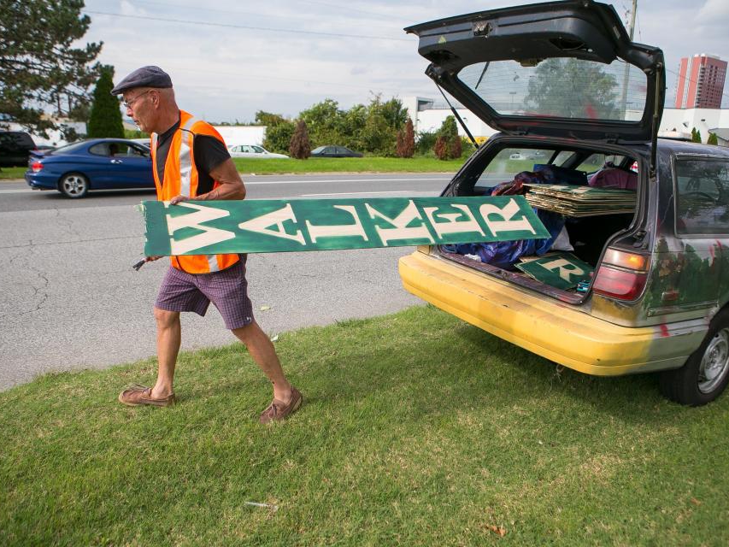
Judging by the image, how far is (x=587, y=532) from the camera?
2.35 m

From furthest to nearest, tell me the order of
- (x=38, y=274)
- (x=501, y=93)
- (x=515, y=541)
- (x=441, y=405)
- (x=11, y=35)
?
(x=11, y=35) → (x=38, y=274) → (x=501, y=93) → (x=441, y=405) → (x=515, y=541)

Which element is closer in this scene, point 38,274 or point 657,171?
point 657,171

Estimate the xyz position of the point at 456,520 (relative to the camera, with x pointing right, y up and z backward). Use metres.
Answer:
(0.40, -1.07, -2.40)

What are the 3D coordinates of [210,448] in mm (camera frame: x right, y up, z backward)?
(-778, -884, -2832)

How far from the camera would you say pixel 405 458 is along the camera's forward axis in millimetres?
2818

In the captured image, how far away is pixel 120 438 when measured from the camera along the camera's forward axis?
9.51 ft

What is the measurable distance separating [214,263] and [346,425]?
3.70 ft

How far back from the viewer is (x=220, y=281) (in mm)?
2894

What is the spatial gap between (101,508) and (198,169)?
160cm

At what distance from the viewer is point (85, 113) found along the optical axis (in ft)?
65.1

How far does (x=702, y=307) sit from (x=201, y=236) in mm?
2726

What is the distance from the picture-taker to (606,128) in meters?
3.54

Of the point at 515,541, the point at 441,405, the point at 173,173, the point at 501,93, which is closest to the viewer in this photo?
the point at 515,541

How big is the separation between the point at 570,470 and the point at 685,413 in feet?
3.46

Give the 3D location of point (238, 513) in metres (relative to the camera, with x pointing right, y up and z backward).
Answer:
(-0.54, -1.03, -2.42)

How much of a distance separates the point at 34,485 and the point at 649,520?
2.73 m

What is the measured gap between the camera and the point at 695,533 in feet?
7.74

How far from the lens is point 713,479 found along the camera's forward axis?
2.69 meters

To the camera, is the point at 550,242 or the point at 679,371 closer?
the point at 679,371

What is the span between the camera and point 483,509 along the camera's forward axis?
2469 mm

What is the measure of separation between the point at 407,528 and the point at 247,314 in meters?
1.32

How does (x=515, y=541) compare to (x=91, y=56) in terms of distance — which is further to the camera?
(x=91, y=56)
